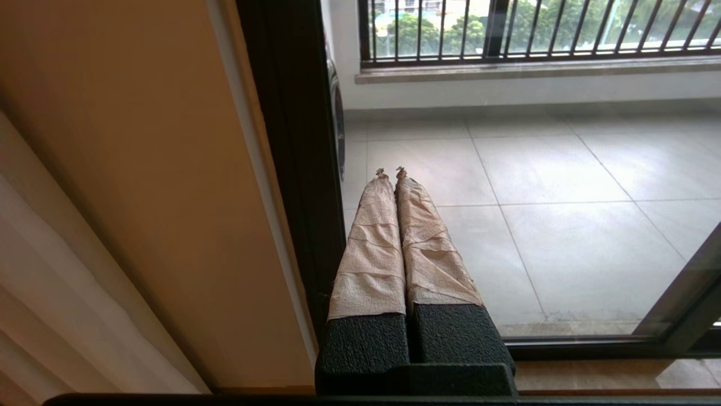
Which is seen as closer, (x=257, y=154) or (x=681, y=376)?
(x=257, y=154)

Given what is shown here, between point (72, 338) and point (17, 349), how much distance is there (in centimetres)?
6.5

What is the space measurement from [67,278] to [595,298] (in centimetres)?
139.0

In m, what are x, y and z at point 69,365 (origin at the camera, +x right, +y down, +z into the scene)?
(-0.452, 0.241, 0.567)

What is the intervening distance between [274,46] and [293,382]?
30.90 inches

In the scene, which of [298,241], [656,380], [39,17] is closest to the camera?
[39,17]

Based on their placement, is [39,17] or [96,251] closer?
[39,17]

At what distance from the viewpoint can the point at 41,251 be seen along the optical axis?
47.8 centimetres

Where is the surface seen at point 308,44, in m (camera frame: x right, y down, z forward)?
(-0.071, -0.219, 0.492)

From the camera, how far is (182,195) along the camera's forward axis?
54.0 cm

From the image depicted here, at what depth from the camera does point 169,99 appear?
0.443 metres

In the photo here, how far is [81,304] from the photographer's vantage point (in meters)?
0.540

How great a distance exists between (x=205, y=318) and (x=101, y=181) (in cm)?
34.7

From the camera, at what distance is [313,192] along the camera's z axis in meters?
0.657

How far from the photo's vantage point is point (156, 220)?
1.876 ft

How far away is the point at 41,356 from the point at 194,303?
22.7 centimetres

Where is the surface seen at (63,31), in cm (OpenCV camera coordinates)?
(-31.8, -18.9, 39.2)

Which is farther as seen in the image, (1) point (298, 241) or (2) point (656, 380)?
(2) point (656, 380)

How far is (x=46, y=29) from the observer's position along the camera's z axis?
1.284 ft

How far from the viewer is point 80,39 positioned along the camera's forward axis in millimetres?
398

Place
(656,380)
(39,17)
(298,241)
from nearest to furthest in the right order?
(39,17) < (298,241) < (656,380)

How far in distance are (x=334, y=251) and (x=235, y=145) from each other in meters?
0.336

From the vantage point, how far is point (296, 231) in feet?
2.324
